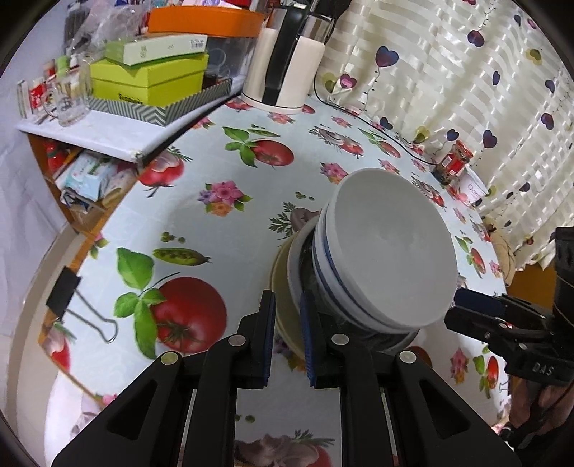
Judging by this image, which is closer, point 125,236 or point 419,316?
point 419,316

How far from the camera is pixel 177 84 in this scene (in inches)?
11.27

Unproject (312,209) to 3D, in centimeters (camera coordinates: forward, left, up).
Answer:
(26.9, -3.3, 3.8)

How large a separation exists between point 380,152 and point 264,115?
10.48 inches

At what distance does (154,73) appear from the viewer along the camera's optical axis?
0.226 metres

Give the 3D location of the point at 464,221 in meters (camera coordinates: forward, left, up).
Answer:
(0.429, -0.462, 0.051)

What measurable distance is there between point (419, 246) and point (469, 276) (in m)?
0.321

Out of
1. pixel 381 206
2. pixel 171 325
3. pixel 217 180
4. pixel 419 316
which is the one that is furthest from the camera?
pixel 217 180

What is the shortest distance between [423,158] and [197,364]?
74.5 cm

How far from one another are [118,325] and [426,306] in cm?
22.9

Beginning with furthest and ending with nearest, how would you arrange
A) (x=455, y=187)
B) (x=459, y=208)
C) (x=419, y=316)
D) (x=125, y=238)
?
(x=455, y=187), (x=459, y=208), (x=125, y=238), (x=419, y=316)

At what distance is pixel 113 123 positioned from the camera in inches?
10.47

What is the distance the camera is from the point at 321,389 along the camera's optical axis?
158 mm

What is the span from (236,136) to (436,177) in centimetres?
53.9

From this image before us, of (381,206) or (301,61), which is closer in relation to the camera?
(381,206)

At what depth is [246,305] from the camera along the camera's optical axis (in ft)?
0.605

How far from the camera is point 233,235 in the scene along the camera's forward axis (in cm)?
21.8

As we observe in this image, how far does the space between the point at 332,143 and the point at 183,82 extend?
0.308 m

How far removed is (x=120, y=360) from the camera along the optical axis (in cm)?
12.2

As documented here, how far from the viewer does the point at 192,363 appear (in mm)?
67

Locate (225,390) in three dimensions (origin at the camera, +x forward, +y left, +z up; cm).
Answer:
(5.2, 1.8, -4.3)

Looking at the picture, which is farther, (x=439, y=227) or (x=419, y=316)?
(x=439, y=227)

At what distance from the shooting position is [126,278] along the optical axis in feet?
0.528
